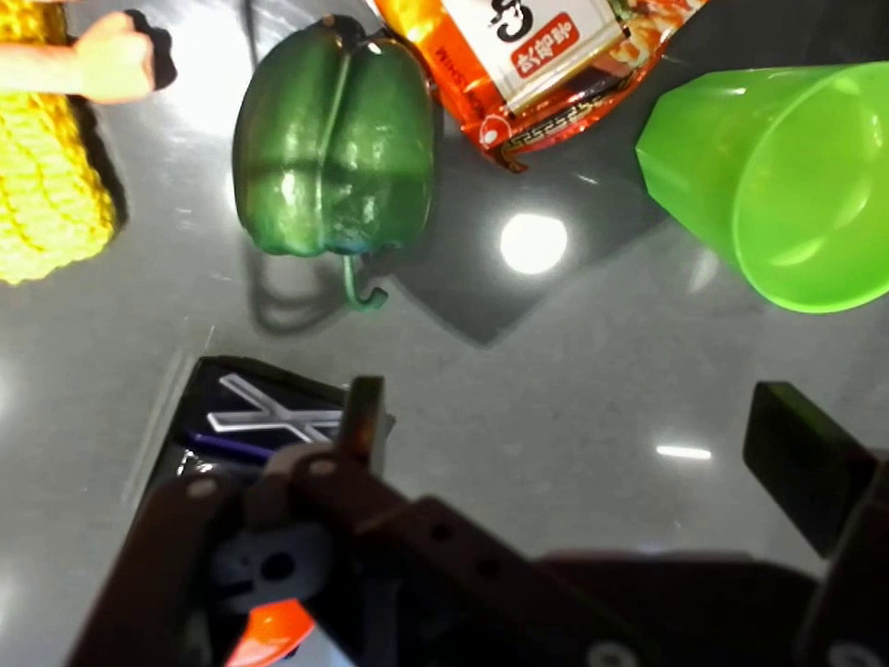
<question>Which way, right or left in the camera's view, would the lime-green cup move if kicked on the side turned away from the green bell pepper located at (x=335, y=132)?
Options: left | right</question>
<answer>left</answer>
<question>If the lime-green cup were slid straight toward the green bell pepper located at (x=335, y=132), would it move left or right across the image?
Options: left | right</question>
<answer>left</answer>
